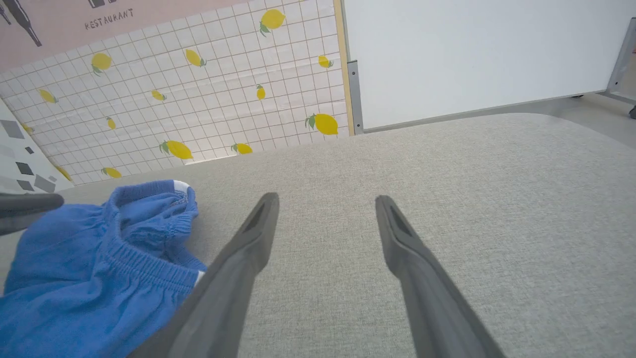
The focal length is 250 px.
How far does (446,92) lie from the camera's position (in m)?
1.010

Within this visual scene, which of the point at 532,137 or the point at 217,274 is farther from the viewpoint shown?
the point at 532,137

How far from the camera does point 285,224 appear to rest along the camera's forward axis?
24.6cm

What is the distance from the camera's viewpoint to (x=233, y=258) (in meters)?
0.075

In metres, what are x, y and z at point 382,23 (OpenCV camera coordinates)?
(0.231, -0.557, 0.878)

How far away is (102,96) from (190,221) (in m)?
0.950

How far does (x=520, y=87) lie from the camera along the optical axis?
3.281 ft

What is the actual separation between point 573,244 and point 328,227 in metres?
0.189

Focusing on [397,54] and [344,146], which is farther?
[397,54]

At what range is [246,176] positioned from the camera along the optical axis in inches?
13.72

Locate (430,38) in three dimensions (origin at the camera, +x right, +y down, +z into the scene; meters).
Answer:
(0.413, -0.521, 0.903)

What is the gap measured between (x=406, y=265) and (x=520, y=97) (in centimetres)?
131.4

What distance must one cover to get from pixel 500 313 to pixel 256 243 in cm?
16.1

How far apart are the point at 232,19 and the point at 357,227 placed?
0.777 metres

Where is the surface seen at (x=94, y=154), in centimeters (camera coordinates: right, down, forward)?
(-90.6, -9.6, 96.0)

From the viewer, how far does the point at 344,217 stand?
0.240 metres

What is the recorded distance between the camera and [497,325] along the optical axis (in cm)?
14.4

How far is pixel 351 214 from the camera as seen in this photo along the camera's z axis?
0.242 meters

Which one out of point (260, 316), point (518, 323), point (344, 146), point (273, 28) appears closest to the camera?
point (518, 323)

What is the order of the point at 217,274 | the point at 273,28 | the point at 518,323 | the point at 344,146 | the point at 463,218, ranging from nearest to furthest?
the point at 217,274 → the point at 518,323 → the point at 463,218 → the point at 344,146 → the point at 273,28

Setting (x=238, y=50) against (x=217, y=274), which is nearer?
(x=217, y=274)

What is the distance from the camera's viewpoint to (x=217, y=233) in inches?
9.93

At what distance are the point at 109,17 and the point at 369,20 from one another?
83.4cm
